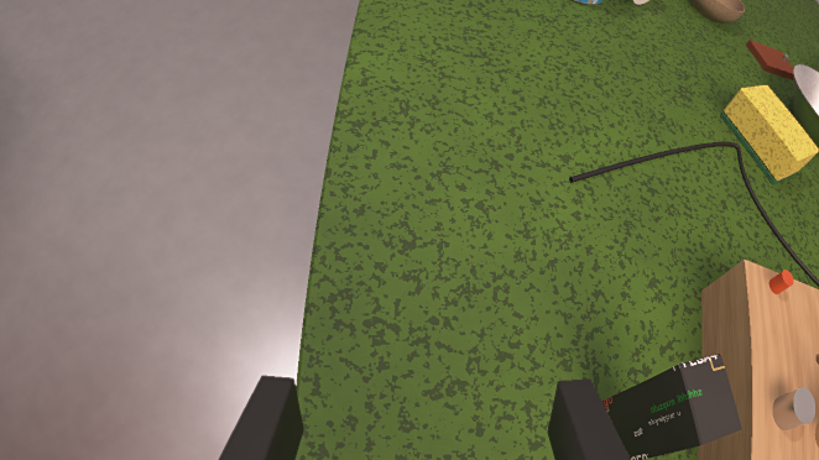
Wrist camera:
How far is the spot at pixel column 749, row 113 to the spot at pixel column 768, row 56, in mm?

230

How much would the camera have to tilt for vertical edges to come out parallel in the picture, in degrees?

58

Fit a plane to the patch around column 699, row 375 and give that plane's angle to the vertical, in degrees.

90

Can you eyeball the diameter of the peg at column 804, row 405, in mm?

21

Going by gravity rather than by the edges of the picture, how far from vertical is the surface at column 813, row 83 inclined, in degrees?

37

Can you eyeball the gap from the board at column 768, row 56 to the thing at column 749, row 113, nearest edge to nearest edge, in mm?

136

